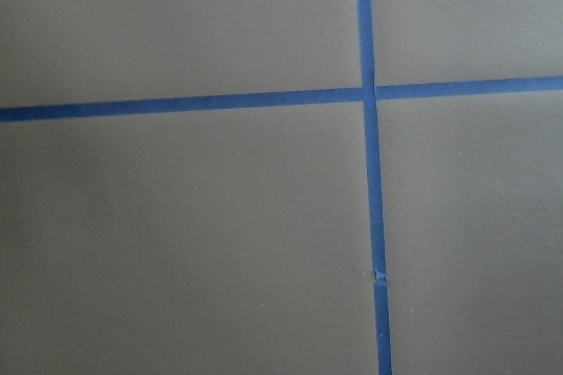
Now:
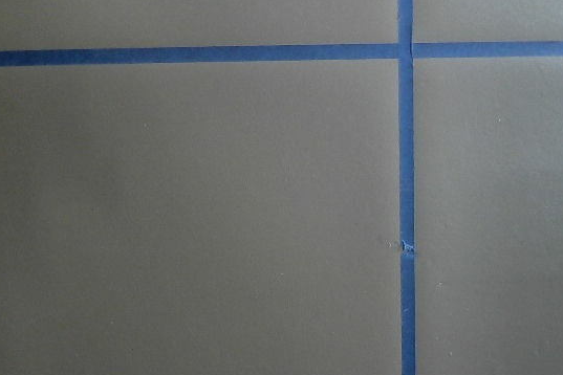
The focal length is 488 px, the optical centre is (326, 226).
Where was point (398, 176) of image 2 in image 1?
[368, 209]
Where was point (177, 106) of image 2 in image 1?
[159, 153]
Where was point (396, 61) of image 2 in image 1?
[361, 103]
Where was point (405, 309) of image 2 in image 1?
[380, 334]
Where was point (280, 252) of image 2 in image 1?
[260, 285]
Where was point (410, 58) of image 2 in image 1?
[373, 100]
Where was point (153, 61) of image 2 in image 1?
[135, 112]
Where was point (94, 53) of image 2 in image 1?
[81, 108]
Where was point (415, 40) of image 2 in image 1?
[377, 83]
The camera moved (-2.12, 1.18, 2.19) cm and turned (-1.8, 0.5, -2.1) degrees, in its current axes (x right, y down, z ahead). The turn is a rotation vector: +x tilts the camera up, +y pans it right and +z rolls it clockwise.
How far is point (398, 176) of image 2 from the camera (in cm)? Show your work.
Same point in image 1: (368, 209)
Lens distortion: small
With the camera's turn undone = (368, 209) rotated by (1.8, -0.5, 2.1) degrees = (365, 195)
Parallax in x = 365 - 398 = -33 px
Pixels from centre = 365 - 326 = 39 px
Depth = (focal length × move right - pixels from centre × move ahead) / parallax = (488 × (-2.12) - 39 × 2.19) / (-33) = (-1034.56 - 85.41) / (-33) = -1119.97 / (-33) = 33.9 cm
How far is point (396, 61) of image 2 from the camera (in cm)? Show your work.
Same point in image 1: (361, 103)
Lens distortion: small
With the camera's turn undone = (361, 103) rotated by (1.8, -0.5, 2.1) degrees = (362, 88)
Parallax in x = 362 - 396 = -34 px
Pixels from centre = 362 - 326 = 36 px
Depth = (focal length × move right - pixels from centre × move ahead) / parallax = (488 × (-2.12) - 36 × 2.19) / (-34) = (-1034.56 - 78.84) / (-34) = -1113.4 / (-34) = 32.7 cm
